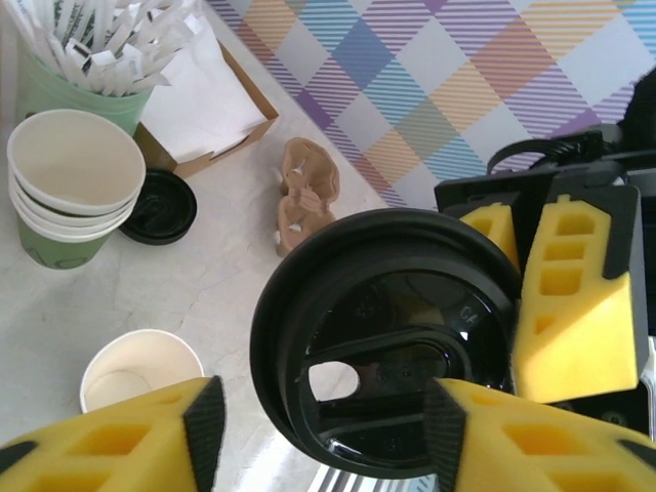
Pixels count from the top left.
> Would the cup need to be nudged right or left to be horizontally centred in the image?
right
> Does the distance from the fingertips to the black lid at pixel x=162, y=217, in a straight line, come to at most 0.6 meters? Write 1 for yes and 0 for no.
1
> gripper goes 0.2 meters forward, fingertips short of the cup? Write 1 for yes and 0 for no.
1
